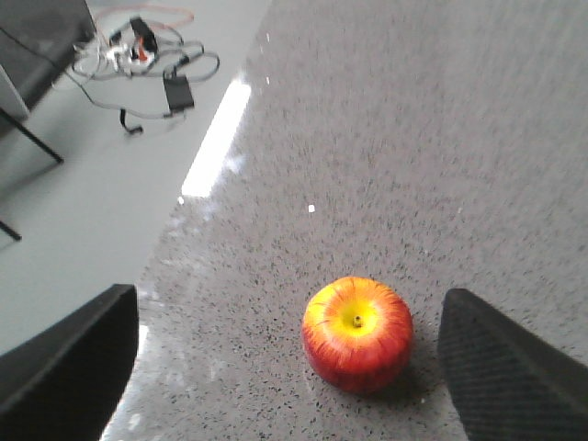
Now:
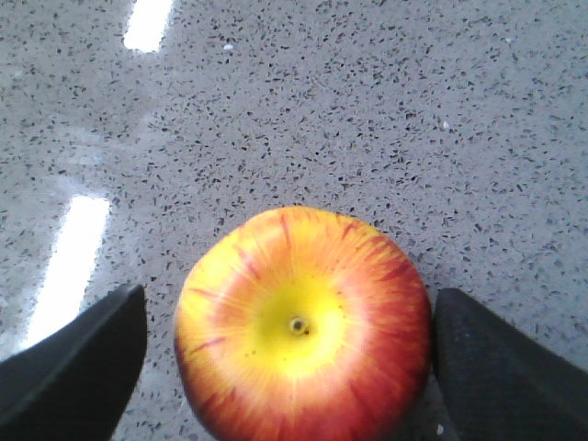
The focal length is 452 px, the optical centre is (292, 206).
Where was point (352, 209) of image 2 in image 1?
hidden
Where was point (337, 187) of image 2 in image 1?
hidden
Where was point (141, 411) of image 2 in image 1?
[271, 381]
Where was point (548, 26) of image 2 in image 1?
[482, 202]
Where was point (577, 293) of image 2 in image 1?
hidden
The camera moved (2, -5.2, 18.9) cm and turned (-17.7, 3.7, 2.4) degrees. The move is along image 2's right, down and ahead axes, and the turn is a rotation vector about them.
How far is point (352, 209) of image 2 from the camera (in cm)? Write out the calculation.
Match in image 1: hidden, so can't triangulate
Estimated depth ≈ 19.6 cm
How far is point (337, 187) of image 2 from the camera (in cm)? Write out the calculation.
Match in image 1: hidden, so can't triangulate
Estimated depth ≈ 19.9 cm
